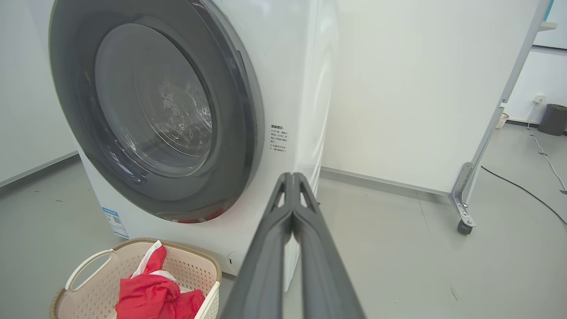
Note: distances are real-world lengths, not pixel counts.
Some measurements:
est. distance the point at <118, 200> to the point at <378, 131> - 895 mm
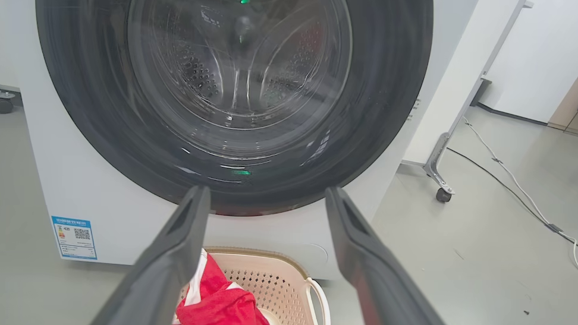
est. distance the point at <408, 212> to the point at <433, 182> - 254 mm
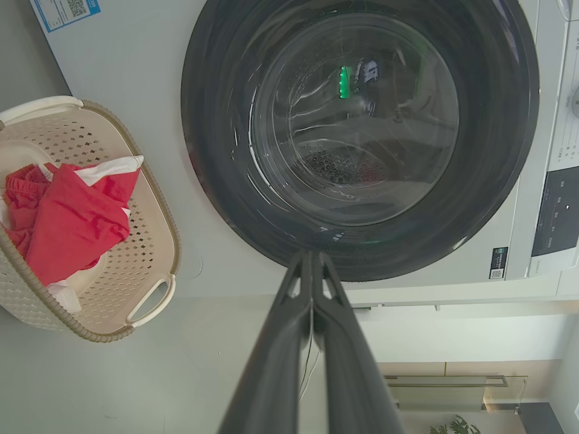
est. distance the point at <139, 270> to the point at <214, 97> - 283 mm
